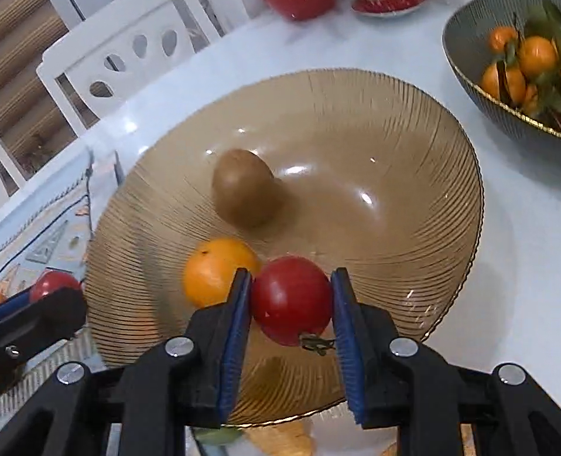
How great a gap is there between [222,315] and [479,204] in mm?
136

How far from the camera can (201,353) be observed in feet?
0.273

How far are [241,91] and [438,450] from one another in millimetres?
309

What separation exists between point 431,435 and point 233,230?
0.262m

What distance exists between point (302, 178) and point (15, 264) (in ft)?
1.318

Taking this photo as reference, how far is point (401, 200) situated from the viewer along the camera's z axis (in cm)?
24.8

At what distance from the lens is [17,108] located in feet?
4.776

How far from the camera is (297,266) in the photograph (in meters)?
0.119

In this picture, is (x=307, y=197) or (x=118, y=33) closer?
(x=307, y=197)

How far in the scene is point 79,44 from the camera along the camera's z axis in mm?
589

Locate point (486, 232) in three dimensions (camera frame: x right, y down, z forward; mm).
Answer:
(146, 6, 228)

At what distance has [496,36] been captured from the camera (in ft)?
0.891

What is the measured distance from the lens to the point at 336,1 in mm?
539

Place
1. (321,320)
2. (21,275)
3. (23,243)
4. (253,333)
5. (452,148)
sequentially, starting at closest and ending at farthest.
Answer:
(321,320)
(452,148)
(253,333)
(21,275)
(23,243)

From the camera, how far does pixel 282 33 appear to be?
0.542 metres

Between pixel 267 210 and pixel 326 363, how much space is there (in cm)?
12.8

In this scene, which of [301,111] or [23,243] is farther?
[23,243]

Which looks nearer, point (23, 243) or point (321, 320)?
point (321, 320)

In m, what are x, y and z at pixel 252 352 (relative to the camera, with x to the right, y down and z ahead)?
(-0.019, 0.085, 0.236)

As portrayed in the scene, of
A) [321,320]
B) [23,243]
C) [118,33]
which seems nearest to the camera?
[321,320]

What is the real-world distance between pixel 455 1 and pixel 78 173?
2.069 ft

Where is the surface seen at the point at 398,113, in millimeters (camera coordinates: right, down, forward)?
(87, -83, 246)

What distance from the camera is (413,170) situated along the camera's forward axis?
241 millimetres
